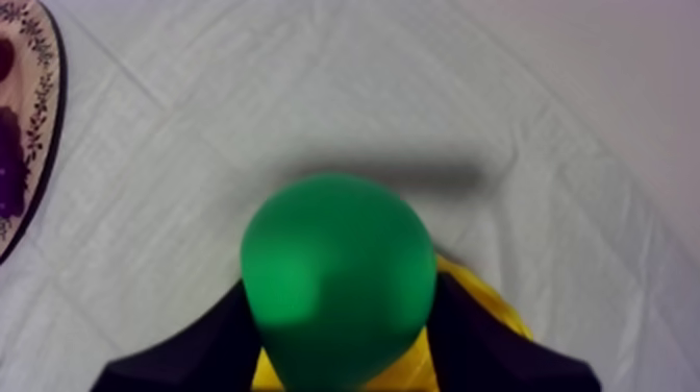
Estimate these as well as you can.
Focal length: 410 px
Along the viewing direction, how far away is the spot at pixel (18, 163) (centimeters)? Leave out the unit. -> 24.3
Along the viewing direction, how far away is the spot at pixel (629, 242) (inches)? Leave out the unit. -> 12.9
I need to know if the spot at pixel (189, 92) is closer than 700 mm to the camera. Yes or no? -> Yes.
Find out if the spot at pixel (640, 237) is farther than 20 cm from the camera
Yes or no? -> Yes.
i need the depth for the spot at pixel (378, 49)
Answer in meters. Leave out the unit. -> 0.309
